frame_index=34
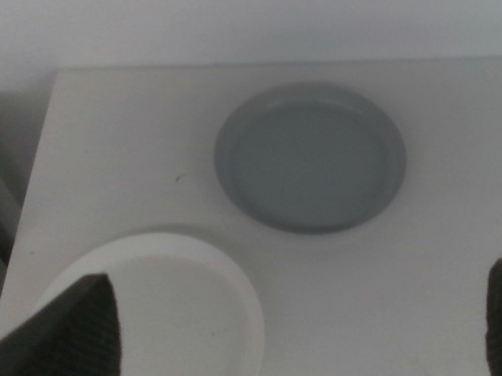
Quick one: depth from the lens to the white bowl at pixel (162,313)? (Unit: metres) 0.504 m
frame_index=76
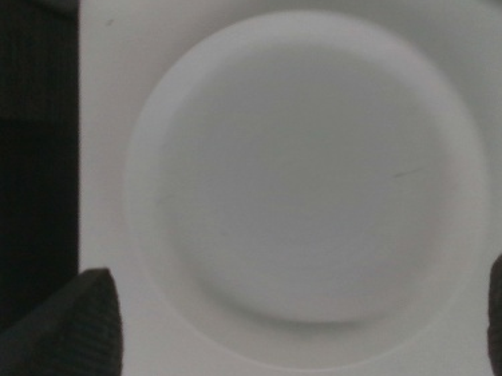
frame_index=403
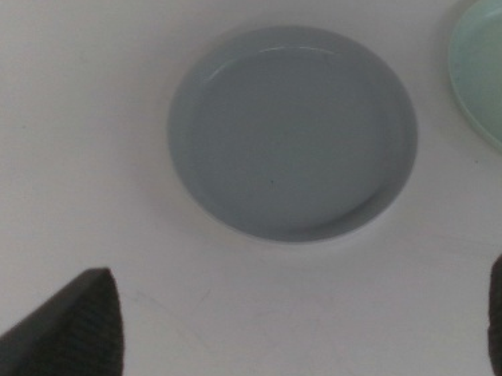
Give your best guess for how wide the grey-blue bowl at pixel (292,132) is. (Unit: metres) 0.194 m
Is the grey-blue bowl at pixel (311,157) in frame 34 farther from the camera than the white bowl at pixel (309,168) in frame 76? yes
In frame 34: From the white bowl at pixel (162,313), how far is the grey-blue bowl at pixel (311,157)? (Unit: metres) 0.208 m
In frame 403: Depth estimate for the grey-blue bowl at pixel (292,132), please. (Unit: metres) 0.491 m
